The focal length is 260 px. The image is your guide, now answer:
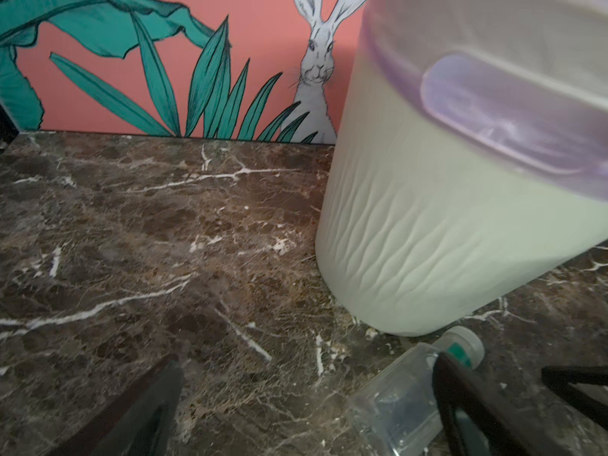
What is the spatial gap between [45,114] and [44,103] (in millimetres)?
20

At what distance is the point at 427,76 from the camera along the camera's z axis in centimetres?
13.4

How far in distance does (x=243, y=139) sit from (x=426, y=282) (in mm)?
464

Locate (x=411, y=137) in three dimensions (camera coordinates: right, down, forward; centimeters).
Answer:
(6.6, -5.2, 15.5)

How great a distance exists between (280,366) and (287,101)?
44.3 centimetres

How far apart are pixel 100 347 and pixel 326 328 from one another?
234 millimetres

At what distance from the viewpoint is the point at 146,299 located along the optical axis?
0.963 ft

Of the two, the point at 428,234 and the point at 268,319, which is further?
the point at 268,319

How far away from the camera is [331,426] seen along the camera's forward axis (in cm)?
25.3

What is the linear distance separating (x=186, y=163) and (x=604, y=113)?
473 millimetres

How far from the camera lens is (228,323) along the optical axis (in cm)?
29.4

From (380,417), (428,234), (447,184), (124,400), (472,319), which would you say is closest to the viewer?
(124,400)

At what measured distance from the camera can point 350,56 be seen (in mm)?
474

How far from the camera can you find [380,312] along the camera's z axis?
0.285 m

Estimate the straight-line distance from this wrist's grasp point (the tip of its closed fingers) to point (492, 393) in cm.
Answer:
5.8

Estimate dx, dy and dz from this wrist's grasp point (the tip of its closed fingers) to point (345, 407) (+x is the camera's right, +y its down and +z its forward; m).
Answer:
(0.042, 0.121, 0.169)

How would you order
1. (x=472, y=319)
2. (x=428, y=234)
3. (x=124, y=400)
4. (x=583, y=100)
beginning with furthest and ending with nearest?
1. (x=472, y=319)
2. (x=428, y=234)
3. (x=583, y=100)
4. (x=124, y=400)

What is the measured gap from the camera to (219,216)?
0.384m

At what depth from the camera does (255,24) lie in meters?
0.409

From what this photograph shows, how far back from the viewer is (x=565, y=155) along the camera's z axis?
0.391ft

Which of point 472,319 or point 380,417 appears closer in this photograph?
point 380,417

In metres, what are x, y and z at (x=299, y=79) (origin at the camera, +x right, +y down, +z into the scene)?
(-0.009, -0.268, 0.485)

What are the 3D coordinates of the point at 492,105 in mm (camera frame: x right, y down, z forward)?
(91, -55, 121)

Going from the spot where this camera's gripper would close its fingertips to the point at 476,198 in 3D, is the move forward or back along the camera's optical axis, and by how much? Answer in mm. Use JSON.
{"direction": "forward", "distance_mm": 56}

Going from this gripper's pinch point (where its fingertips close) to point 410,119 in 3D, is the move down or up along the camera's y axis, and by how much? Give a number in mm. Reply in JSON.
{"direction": "up", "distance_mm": 109}

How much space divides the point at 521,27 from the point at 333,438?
30.6 cm

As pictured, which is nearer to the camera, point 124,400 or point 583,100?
point 124,400
